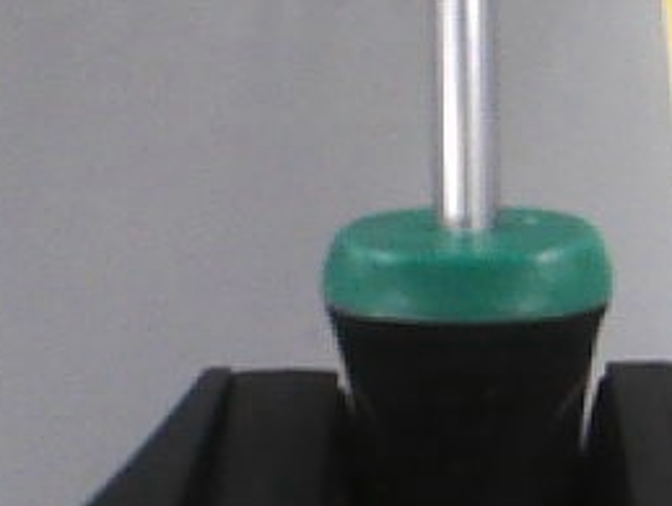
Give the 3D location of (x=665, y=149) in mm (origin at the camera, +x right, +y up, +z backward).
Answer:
(439, 137, -1677)

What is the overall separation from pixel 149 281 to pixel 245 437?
1471 mm

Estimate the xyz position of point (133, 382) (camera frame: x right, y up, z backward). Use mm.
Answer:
(-219, -140, -1464)

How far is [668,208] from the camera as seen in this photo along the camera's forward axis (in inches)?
63.26

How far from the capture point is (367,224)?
4.45 inches

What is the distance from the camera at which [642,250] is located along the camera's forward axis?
5.117ft

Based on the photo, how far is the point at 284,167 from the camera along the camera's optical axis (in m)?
1.681

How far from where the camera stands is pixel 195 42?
1.860m

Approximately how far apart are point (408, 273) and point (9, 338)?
1.459 metres

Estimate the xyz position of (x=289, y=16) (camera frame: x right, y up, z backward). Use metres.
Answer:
(-0.070, 0.350, -1.898)

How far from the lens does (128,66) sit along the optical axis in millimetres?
1831

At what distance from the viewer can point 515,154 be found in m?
1.668

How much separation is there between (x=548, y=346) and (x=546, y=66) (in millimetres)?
1744

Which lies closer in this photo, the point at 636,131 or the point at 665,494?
the point at 665,494

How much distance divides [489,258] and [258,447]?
0.078 feet

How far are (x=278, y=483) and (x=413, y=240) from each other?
0.023m

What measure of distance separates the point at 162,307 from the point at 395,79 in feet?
1.607

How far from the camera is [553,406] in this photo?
0.104 m

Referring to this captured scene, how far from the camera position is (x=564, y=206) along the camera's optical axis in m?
1.611
